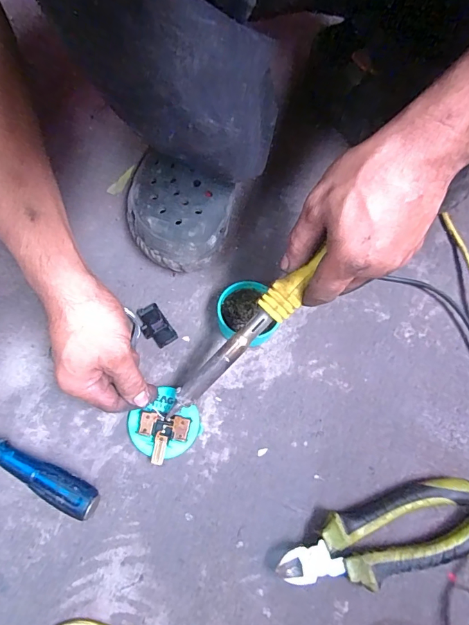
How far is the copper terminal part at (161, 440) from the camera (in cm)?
35.4
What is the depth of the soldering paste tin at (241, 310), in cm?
39.1
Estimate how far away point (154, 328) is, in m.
0.404
